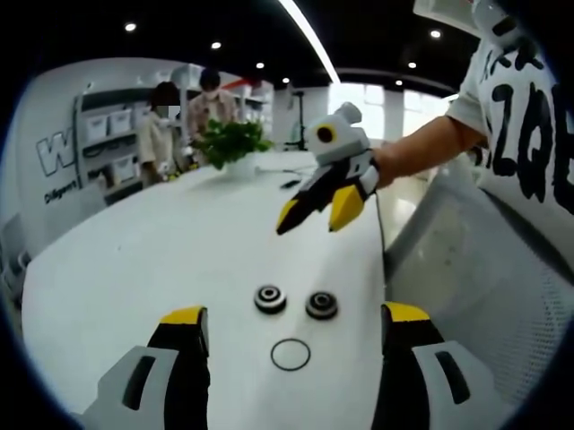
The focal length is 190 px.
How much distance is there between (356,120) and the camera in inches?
8.86

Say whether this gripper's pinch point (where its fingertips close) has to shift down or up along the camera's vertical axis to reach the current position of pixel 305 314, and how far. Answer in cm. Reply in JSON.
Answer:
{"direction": "down", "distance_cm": 6.7}

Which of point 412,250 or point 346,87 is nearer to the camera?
point 412,250

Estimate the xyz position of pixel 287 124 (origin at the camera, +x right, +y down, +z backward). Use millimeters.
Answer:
(-116, -2464, -4535)

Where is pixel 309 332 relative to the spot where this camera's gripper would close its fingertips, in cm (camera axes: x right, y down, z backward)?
(1.8, 8.0, -8.8)

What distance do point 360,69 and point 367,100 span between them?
87.9cm

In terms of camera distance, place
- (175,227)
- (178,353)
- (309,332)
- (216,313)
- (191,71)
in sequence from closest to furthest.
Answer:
(178,353), (309,332), (216,313), (175,227), (191,71)

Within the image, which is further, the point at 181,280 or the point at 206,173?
the point at 206,173

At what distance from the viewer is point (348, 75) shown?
3.745 meters

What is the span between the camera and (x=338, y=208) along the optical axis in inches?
6.57

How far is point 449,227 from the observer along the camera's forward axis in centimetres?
20.5

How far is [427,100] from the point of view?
3.171 m

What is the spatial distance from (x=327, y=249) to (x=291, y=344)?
0.682 ft

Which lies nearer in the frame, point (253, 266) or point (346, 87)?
point (253, 266)

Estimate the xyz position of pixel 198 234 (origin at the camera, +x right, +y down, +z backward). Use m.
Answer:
(-0.226, 0.036, -0.422)

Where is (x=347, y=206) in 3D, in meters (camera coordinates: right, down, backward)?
(0.050, -0.012, -0.168)

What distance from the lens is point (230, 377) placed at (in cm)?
14.4

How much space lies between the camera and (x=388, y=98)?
11.933 ft

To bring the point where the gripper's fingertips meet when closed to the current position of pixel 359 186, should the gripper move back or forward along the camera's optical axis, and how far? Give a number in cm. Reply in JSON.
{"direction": "forward", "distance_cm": 6.8}

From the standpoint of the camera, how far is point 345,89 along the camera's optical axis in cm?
397.7

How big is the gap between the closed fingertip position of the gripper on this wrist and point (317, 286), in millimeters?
170

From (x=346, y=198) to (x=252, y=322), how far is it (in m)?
0.189

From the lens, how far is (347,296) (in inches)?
10.02

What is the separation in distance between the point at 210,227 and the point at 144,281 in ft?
0.720

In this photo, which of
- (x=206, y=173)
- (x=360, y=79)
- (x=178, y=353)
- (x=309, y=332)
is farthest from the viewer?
(x=360, y=79)

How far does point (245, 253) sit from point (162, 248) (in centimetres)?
20.5

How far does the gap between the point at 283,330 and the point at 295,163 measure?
115.2cm
